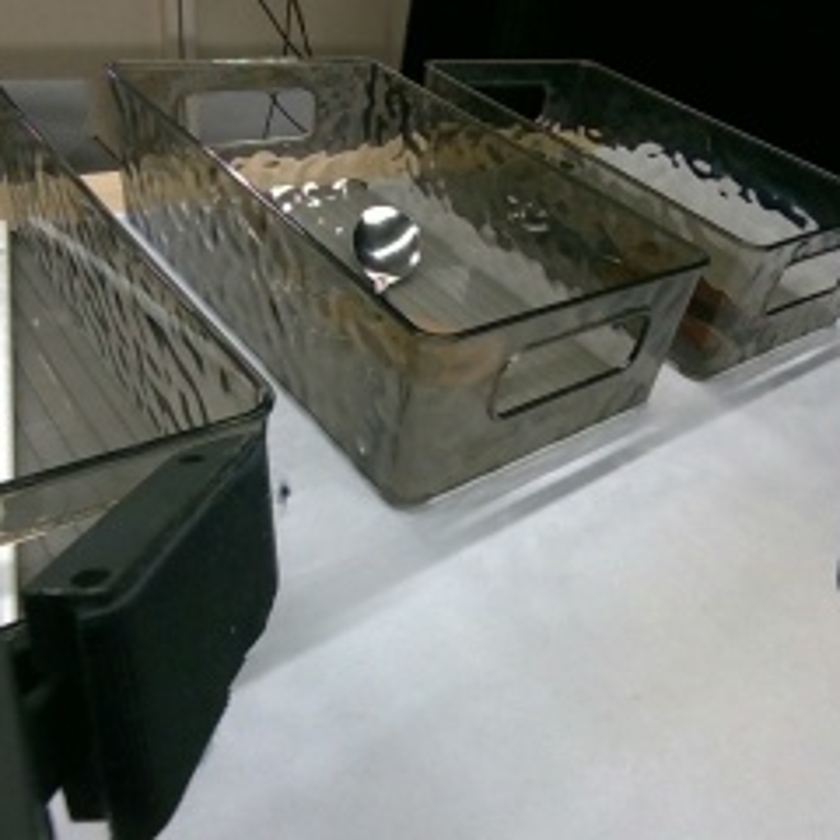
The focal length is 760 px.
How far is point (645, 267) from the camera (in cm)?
34.3
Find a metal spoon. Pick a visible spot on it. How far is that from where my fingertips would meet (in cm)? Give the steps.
Where the fingertips would meet: at (564, 471), depth ≈ 11.4 cm
Metal spoon: at (383, 239), depth ≈ 39.1 cm
Forward = object depth − fingertip depth = 39.1 − 11.4 = 27.7 cm
Right of the fingertips ≈ -7.0 cm
Down from the fingertips ≈ -10.1 cm
Distance = √(forward² + right² + down²) = √(27.7² + (-7.0)² + (-10.1)²) = 30.3 cm
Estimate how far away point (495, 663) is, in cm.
23.6
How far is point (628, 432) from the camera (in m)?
0.342
